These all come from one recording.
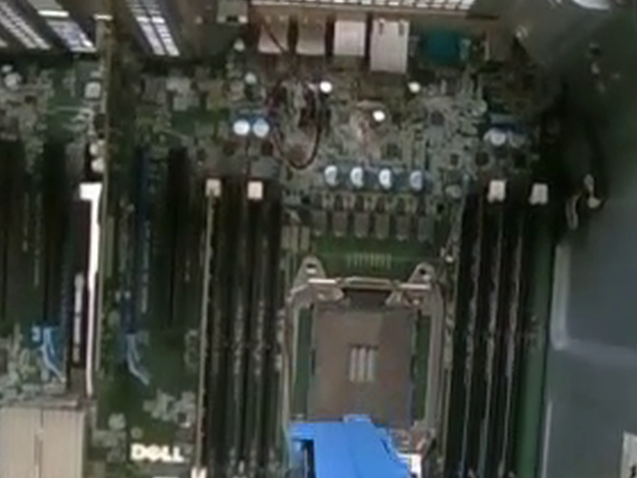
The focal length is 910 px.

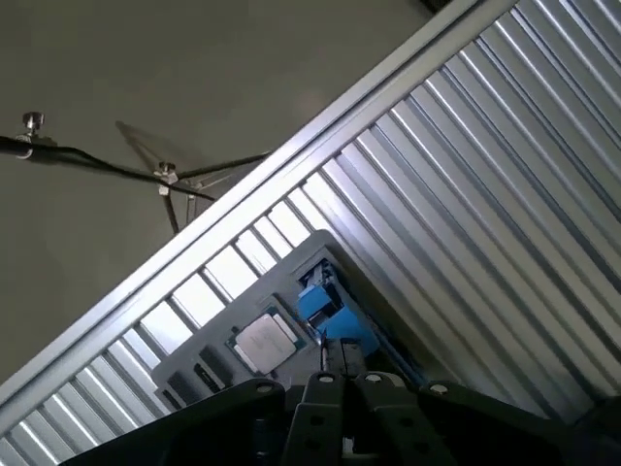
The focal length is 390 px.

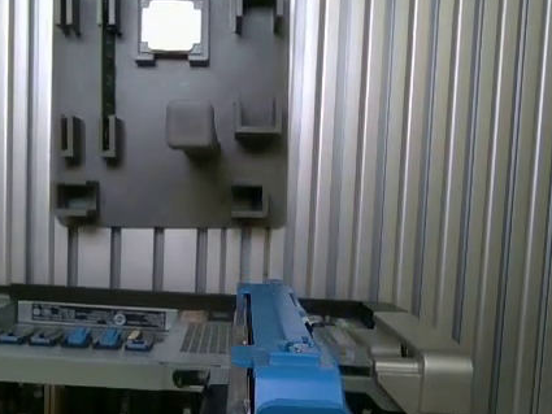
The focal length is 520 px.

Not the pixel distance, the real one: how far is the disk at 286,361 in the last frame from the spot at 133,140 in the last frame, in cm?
36.8 cm

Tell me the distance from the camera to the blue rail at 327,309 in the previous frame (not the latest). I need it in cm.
19.9 cm

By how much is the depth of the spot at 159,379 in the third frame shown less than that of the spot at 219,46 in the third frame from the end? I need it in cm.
16.2 cm

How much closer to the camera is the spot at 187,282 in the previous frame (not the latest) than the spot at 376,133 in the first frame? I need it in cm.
11.1 cm

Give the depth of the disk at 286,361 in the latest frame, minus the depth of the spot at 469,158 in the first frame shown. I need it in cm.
-34.0 cm

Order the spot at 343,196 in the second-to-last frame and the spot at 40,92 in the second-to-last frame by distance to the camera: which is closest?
the spot at 343,196 in the second-to-last frame

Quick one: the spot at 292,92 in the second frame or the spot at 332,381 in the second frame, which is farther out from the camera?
the spot at 292,92 in the second frame

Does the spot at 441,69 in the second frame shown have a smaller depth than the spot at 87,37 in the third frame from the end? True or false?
true

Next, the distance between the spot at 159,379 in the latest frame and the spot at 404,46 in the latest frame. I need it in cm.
36.3 cm

